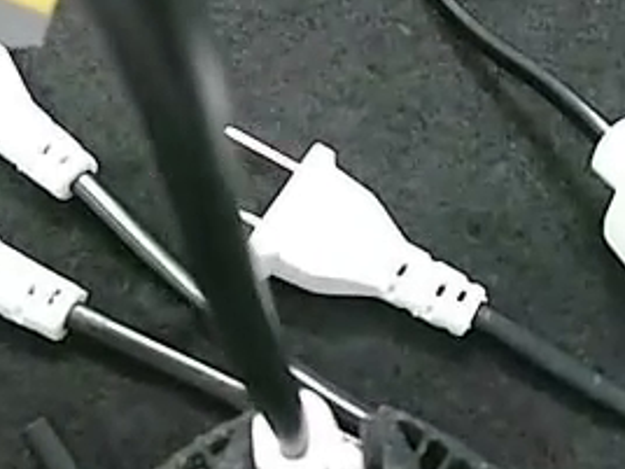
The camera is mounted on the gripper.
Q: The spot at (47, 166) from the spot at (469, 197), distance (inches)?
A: The distance is about 2.8 in.
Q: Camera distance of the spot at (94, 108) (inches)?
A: About 7.7 in from the camera.
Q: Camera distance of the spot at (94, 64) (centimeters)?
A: Around 20.0 cm.
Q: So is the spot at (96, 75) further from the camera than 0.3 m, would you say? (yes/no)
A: no
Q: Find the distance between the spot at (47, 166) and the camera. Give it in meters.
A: Depth: 0.181 m.
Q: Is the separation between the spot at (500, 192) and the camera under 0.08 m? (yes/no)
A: no
